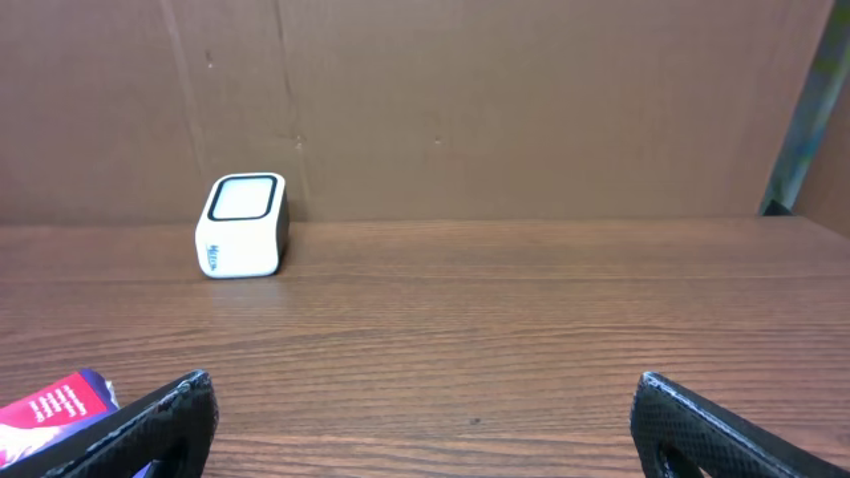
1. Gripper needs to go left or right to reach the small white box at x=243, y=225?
Pretty sure it's left.
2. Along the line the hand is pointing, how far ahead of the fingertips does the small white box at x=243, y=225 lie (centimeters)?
37.3 centimeters forward.
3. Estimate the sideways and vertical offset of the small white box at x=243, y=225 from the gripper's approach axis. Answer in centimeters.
The gripper should go 20.3 centimeters left and 11.7 centimeters down.
